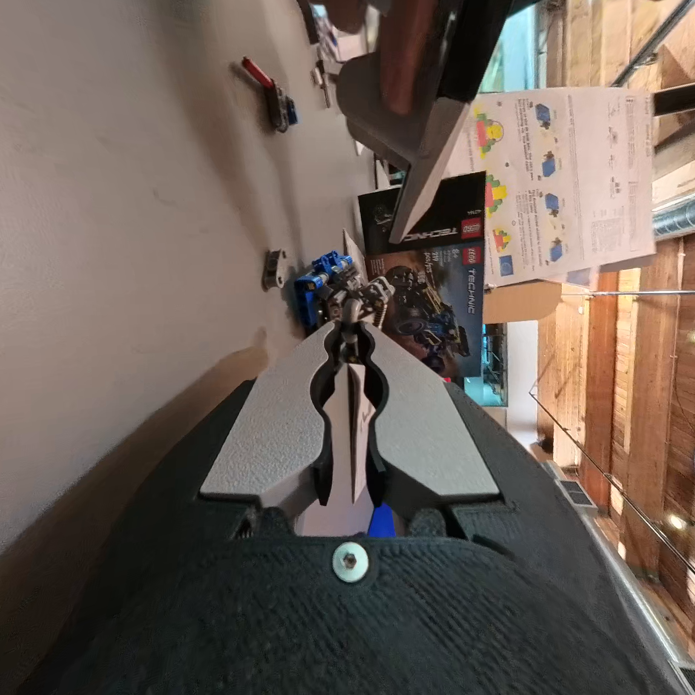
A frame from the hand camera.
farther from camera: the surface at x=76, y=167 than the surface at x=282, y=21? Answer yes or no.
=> No.
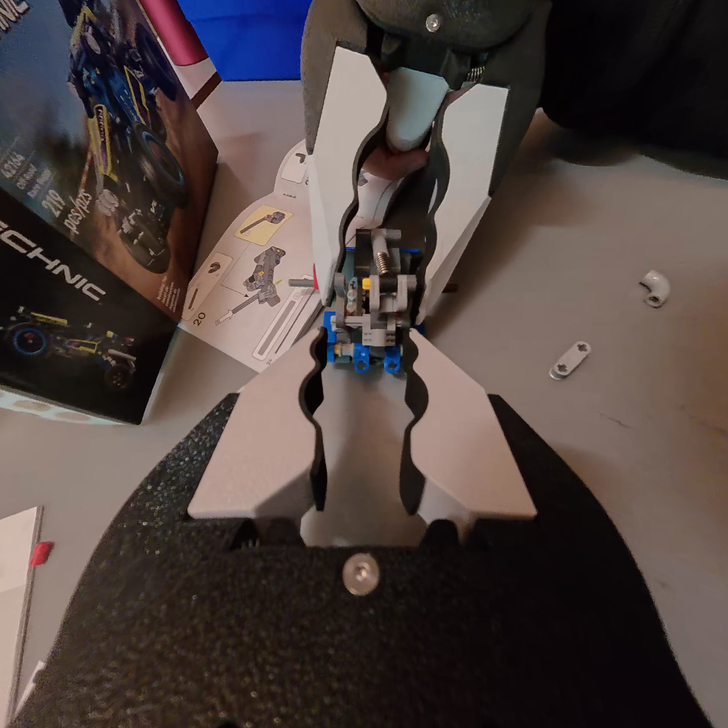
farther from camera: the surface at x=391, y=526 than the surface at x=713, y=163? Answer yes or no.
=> No.
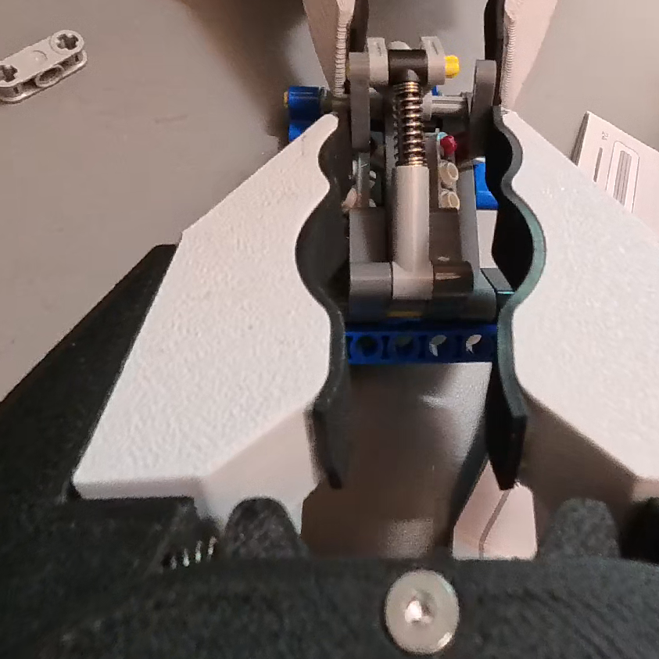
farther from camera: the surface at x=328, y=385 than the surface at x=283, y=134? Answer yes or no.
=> No.
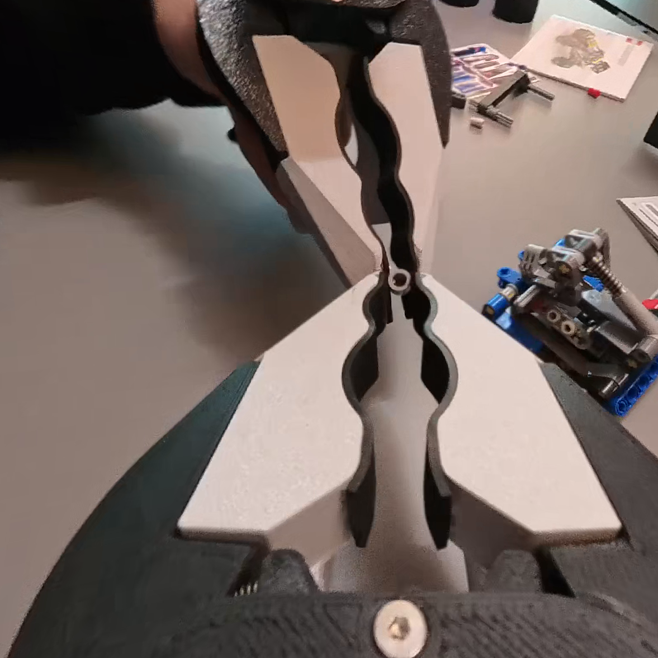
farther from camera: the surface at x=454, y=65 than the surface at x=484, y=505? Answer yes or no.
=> Yes.
